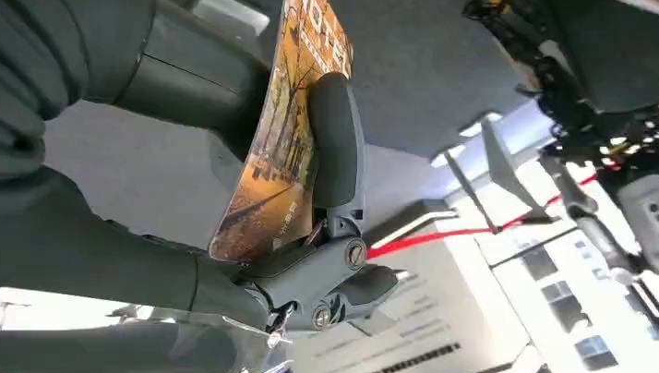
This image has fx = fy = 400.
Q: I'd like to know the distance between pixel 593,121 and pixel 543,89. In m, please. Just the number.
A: 0.27
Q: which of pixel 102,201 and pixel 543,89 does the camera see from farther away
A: pixel 102,201
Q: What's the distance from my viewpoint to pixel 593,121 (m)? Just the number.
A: 1.62
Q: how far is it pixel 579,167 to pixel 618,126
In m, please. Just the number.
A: 0.22
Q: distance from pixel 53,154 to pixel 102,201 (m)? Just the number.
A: 0.55
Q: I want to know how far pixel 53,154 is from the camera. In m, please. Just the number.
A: 1.67
